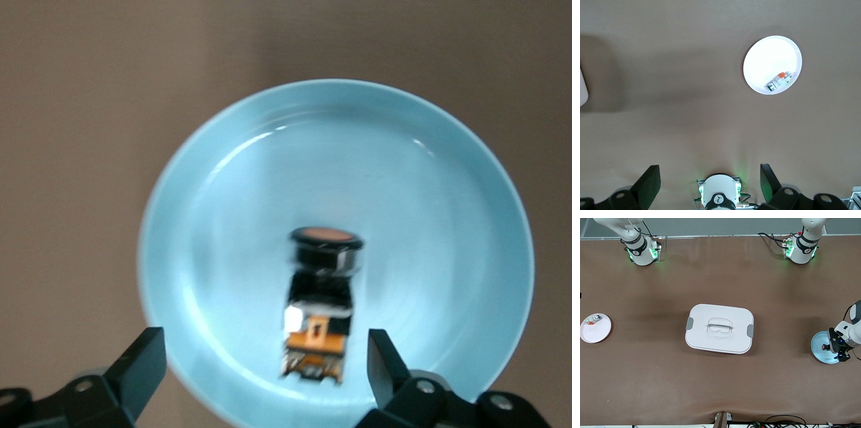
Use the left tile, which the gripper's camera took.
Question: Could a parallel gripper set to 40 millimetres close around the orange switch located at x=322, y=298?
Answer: yes

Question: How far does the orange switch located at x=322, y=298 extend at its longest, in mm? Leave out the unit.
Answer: 71

